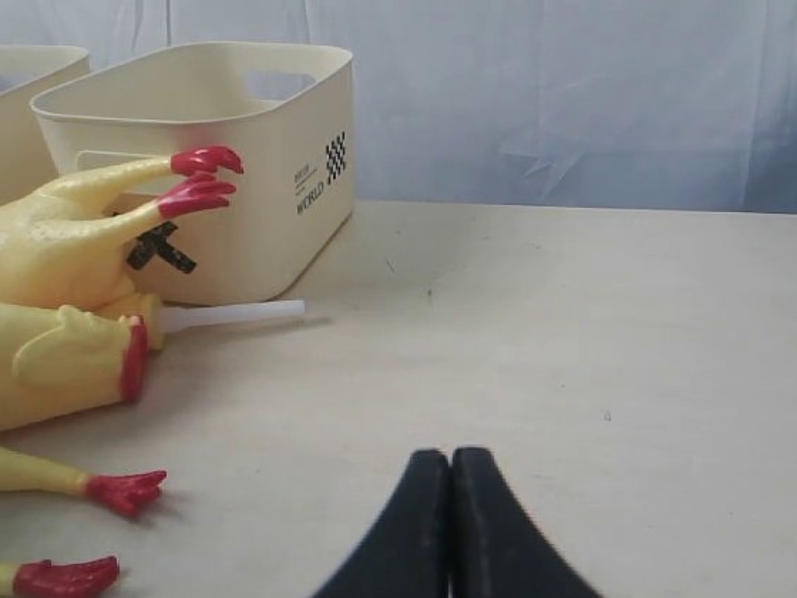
Q: How far should the hand move laterally to line up with the chicken located at (61, 249) (centimetres)? Answer in a sentence.
A: It comes to 22.2 cm left.
Q: What's the camera depth reading for the chicken located at (61, 249) (centimetres)? Tell me briefly.
A: About 41.2 cm.
